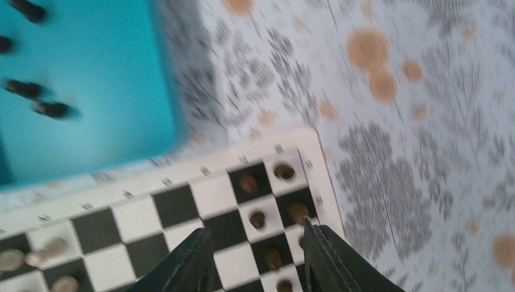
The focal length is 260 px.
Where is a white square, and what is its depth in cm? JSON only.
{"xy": [235, 261], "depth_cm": 25.5}
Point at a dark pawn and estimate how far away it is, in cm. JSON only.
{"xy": [34, 12], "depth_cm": 22.2}
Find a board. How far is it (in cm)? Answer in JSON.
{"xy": [122, 222], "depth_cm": 24.1}
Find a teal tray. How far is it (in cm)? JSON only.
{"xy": [92, 54], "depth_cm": 23.4}
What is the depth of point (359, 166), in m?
0.271
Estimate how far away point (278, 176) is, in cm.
25.9
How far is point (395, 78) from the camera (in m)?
0.275
